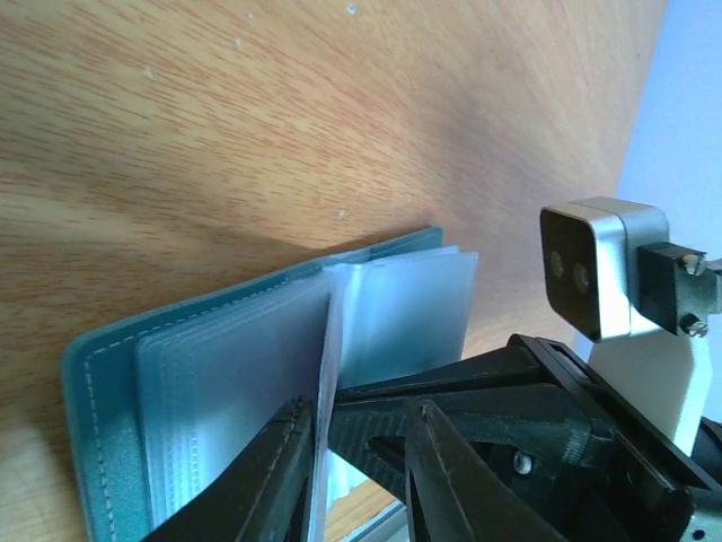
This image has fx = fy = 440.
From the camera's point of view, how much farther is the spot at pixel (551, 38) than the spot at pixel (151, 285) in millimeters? 174 mm
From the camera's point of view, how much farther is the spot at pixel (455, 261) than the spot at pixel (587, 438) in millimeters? 56 mm
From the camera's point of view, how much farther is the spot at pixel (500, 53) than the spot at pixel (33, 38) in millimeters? 145 mm
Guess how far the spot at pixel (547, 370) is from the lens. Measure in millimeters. 157 mm
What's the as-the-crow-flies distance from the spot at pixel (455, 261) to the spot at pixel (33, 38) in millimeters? 149 mm
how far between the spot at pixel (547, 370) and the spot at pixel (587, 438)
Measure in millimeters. 33 mm
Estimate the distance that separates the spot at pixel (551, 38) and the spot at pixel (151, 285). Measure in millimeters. 281 mm
